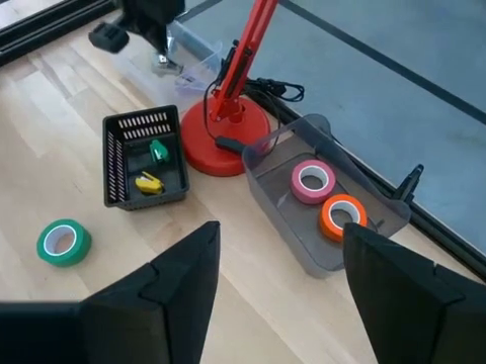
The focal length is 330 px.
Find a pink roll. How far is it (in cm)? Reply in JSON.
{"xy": [312, 167], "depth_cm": 48.5}
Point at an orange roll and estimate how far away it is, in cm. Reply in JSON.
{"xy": [343, 202], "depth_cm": 45.7}
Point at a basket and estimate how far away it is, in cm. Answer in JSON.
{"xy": [139, 126], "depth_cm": 52.4}
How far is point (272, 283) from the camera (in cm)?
43.4
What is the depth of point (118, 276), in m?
0.438
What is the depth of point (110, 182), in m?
0.456
